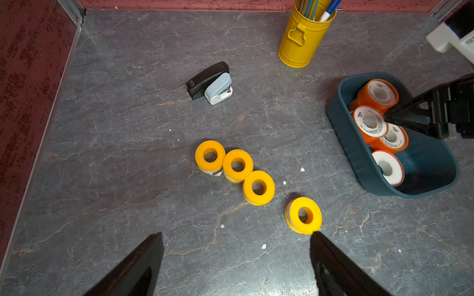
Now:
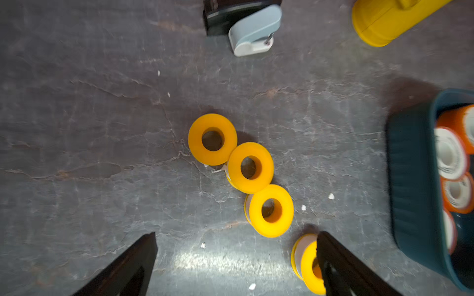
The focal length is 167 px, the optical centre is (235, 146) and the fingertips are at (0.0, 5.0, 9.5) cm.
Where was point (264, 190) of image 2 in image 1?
[250, 175]
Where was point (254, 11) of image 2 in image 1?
[215, 79]
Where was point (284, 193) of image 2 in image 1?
[264, 174]
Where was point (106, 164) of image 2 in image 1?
[151, 191]
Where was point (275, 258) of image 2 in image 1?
[275, 222]
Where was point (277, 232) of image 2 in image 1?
[267, 200]
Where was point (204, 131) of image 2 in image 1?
[204, 152]
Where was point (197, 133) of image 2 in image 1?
[200, 154]
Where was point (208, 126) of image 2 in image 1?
[205, 149]
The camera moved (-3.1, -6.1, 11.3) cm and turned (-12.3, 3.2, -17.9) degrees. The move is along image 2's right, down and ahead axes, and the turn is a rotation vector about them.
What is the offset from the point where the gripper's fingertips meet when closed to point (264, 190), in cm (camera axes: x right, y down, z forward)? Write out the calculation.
In image 1: (250, 175)
Lens distortion: small
With the camera's turn undone = (250, 175) rotated by (12.3, -3.2, 17.9) degrees = (237, 141)
Disparity in y = 141 − 190 = -49 px
Pixels from centre = 141 − 146 = -5 px
Depth = (focal length × move down − pixels from centre × move ahead) ÷ disparity = (167 × (-6.1) − (-5) × 11.3) ÷ (-49) = (-1018.7 − (-56.5)) ÷ (-49) = -962.2 ÷ (-49) = 19.6 cm
Right of the camera ≈ 3.5 cm
Down from the camera ≈ 4.8 cm
Offset = (right, down, depth) − fingertips = (3.5, 4.8, 19.6) − (0.0, 5.0, 9.5) = (3.5, -0.2, 10.1) cm
Would the fingertips close on that exact spot? no
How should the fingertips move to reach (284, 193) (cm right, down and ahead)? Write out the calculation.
In image 1: (264, 174)
Lens distortion: small
With the camera's turn undone = (264, 174) rotated by (12.3, -3.2, 17.9) degrees = (250, 144)
Disparity in y = 144 − 193 = -49 px
Pixels from centre = 144 − 146 = -2 px
Depth = (focal length × move down − pixels from centre × move ahead) ÷ disparity = (167 × (-6.1) − (-2) × 11.3) ÷ (-49) = (-1018.7 − (-22.6)) ÷ (-49) = -996.1 ÷ (-49) = 20.3 cm
Right of the camera ≈ 6.0 cm
Down from the camera ≈ 5.4 cm
Offset = (right, down, depth) − fingertips = (6.0, 5.4, 20.3) − (0.0, 5.0, 9.5) = (6.0, 0.4, 10.8) cm
Would the fingertips close on that exact spot? no
